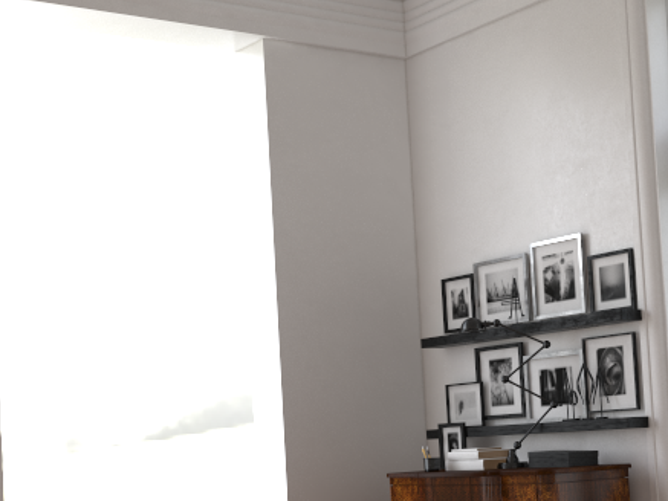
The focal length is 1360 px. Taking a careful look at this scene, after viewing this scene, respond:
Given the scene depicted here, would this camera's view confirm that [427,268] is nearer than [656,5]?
No

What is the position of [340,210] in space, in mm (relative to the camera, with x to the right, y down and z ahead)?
(34, -227, 7829)

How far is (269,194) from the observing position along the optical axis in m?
7.58

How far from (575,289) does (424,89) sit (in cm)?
175

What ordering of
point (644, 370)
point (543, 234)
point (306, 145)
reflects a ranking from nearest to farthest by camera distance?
point (644, 370) → point (543, 234) → point (306, 145)

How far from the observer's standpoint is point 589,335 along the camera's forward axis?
6959 mm

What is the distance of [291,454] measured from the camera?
24.2 feet

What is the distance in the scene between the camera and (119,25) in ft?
24.0

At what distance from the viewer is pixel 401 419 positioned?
7.87 meters

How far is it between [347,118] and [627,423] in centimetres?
254

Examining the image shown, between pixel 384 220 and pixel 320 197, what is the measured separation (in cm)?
47

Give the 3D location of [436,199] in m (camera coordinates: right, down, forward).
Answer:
(0.60, -0.29, 7.99)

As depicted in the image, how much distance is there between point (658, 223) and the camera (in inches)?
262

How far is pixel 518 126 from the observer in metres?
7.46

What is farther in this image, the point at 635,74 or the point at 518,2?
the point at 518,2

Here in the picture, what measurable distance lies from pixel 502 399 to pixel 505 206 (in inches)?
41.5

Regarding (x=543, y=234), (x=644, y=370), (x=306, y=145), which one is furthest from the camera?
(x=306, y=145)

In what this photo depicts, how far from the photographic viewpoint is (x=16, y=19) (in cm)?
710

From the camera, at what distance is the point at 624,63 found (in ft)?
22.4

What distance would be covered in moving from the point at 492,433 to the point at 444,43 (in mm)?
2301

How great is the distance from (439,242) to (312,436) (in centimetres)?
138

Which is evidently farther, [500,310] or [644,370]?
[500,310]

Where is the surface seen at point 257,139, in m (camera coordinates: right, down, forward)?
(-0.43, -0.62, 7.70)
